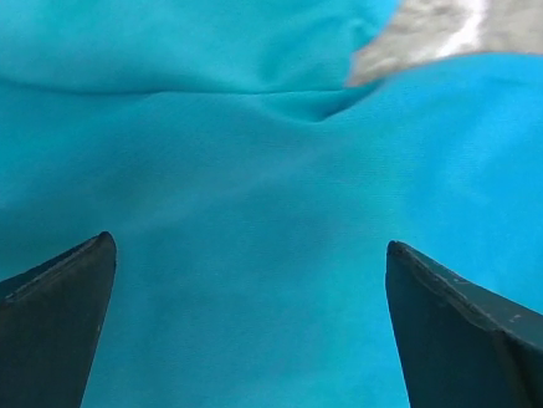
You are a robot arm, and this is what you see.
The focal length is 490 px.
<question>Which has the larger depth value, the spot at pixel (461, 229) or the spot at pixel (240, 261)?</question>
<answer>The spot at pixel (461, 229) lies farther out.</answer>
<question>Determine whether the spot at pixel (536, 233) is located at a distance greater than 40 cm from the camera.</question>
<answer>No.</answer>
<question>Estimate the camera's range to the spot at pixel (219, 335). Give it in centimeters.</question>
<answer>Roughly 19.0 cm.</answer>
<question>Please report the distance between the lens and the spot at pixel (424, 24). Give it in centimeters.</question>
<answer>About 20.4 cm from the camera.</answer>
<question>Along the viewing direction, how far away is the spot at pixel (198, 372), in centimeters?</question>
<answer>It's roughly 19.0 cm from the lens.</answer>
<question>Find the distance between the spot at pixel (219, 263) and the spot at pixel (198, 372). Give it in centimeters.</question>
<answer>Looks like 4.5 cm.</answer>
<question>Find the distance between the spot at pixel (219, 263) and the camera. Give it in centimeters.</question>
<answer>Approximately 18.2 cm.</answer>
